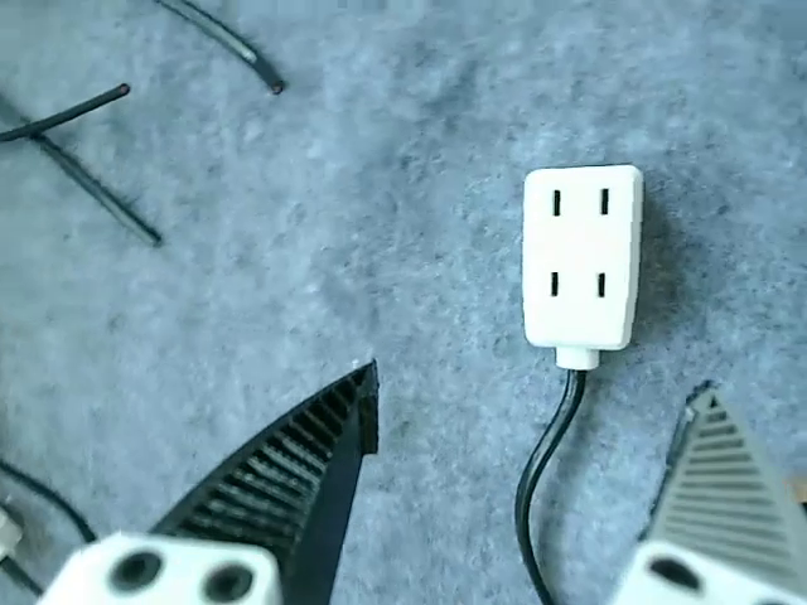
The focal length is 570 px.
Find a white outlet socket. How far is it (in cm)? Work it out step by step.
Pixel: (583, 257)
Endpoints: (582, 167), (582, 348)
Apparent span = 348 - 167 = 181 px
Physical span ≈ 4.5 cm
Distance = focal length * physical span / apparent span = 570 * 4.5 / 181 = 14.2 cm
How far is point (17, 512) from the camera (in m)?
0.26
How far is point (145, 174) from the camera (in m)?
0.22
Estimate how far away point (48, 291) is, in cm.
24.0
